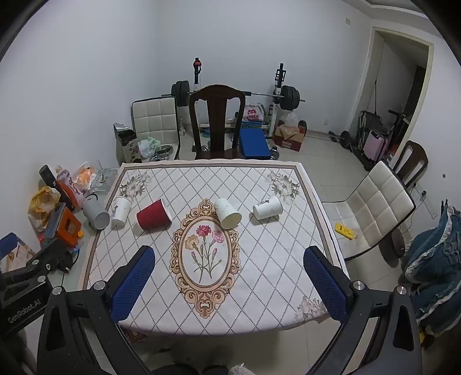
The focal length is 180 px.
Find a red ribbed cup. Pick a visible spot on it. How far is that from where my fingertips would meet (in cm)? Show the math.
Where the fingertips would meet: at (230, 245), depth ≈ 12.9 cm
Red ribbed cup: at (154, 218), depth ≈ 52.4 cm
Ahead = object depth - fingertip depth = 52.4 - 12.9 = 39.5 cm
Right of the fingertips ≈ -23.9 cm
Down from the fingertips ≈ 3.3 cm
Total distance = √(ahead² + right² + down²) = √(39.5² + (-23.9)² + 3.3²) = 46.3 cm
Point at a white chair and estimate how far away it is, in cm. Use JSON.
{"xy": [374, 208], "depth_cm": 82.5}
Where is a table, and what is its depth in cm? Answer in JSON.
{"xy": [259, 288], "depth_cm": 45.2}
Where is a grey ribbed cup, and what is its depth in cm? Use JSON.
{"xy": [96, 213], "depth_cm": 49.5}
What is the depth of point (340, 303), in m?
0.062
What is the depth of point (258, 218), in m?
0.595
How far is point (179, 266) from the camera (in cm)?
48.6
